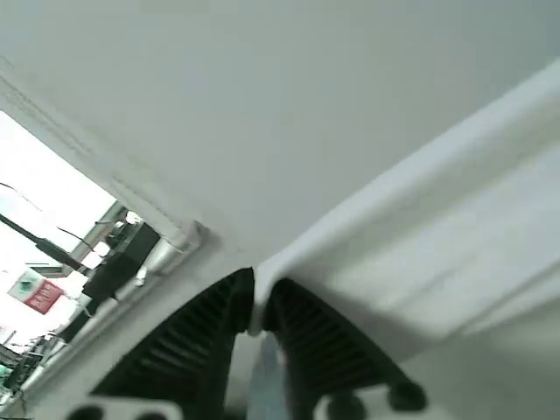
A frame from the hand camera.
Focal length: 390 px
[INFO] the spot at pixel x=90, y=299 → the spot at pixel x=243, y=179 length (inches): 12
[INFO] point-to-point distance the spot at pixel x=6, y=71–the spot at pixel x=160, y=291 (inches): 15
[INFO] measured distance the spot at pixel x=302, y=312 to the spot at pixel x=142, y=308 (inches): 25
[INFO] farther from viewpoint the spot at pixel x=160, y=291 vs the spot at pixel x=6, y=71: spot at pixel x=160, y=291
